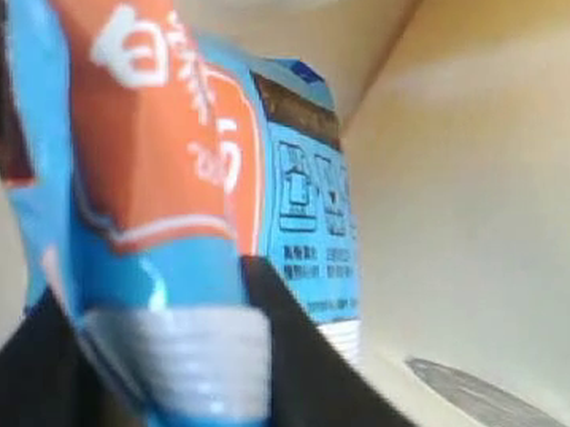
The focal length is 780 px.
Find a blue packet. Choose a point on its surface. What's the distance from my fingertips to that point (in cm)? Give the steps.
Where the fingertips would meet: pixel (167, 312), depth ≈ 12.0 cm
Blue packet: pixel (129, 234), depth ≈ 7.6 cm
Ahead = object depth - fingertip depth = 7.6 - 12.0 = -4.4 cm
Right of the fingertips ≈ -0.3 cm
Down from the fingertips ≈ -1.9 cm
Straight-line distance = √(ahead² + right² + down²) = √((-4.4)² + (-0.3)² + (-1.9)²) = 4.8 cm
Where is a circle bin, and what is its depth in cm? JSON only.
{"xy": [513, 134], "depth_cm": 18.6}
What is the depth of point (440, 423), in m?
0.280
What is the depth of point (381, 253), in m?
0.225
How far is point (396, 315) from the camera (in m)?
0.229
